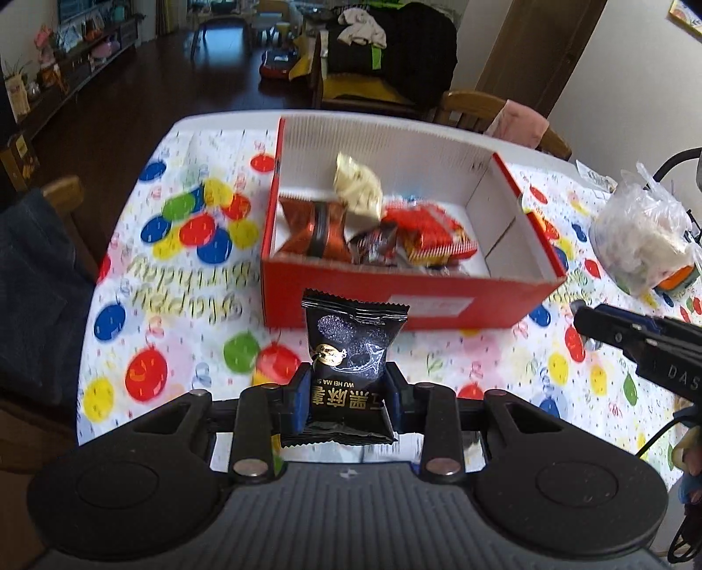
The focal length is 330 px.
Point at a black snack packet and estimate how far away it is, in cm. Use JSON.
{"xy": [349, 335], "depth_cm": 14.9}
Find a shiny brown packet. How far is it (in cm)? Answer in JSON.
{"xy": [315, 224], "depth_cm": 32.0}
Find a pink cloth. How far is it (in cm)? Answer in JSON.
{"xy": [517, 123], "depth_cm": 77.8}
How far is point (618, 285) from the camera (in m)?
0.456
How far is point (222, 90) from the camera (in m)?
1.965
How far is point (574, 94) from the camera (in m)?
0.898
